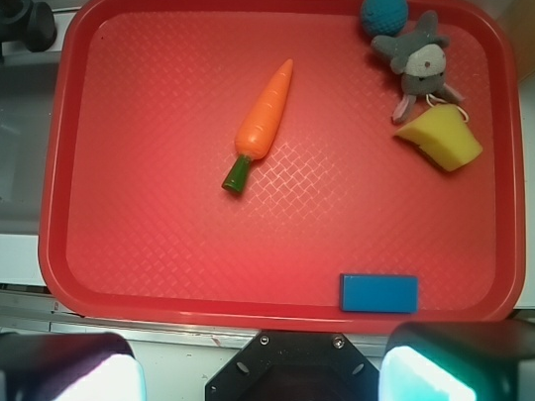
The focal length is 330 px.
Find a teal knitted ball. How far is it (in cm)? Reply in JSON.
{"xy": [385, 10], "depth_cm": 27.3}
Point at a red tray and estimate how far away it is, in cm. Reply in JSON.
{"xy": [149, 231], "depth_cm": 28.8}
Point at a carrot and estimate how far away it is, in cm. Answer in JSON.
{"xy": [261, 120], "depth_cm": 27.9}
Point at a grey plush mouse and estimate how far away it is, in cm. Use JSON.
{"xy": [418, 61], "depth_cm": 26.4}
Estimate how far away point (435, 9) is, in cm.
29.3
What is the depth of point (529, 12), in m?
0.26
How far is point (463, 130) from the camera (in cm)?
26.4
